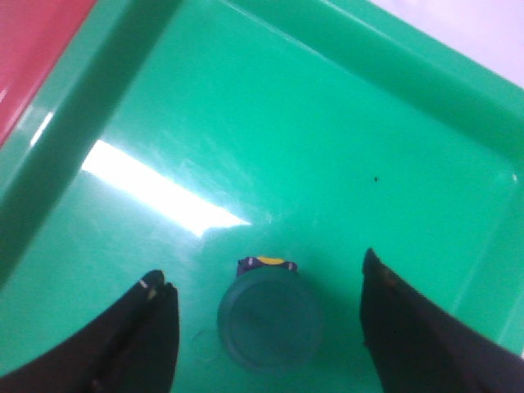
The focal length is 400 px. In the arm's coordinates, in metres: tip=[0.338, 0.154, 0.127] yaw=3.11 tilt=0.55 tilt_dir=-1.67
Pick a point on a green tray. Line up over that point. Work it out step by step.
Green tray: at (309, 133)
Going straight down, the gripper lands at: (265, 290)
Gap right in the picture: about 0.029 m
Gap up in the picture: about 0.083 m
Picture right, in the arm's axes = (cos(yaw), sin(yaw)) = (cos(3.11), sin(3.11)) = (-1.000, 0.032)
Picture up, in the arm's axes = (-sin(yaw), cos(yaw)) = (-0.032, -1.000)
Move = gap right * picture right + gap up * picture up = 0.029 * (-1.000, 0.032) + 0.083 * (-0.032, -1.000) = (-0.032, -0.082) m
Goal = tip + move = (0.338, 0.154) + (-0.032, -0.082) = (0.306, 0.072) m
Distance to move = sqrt((-0.032)^2 + (-0.082)^2) = 0.088 m
Already lined up (within 0.02 m)? 0.088 >= 0.02, so no
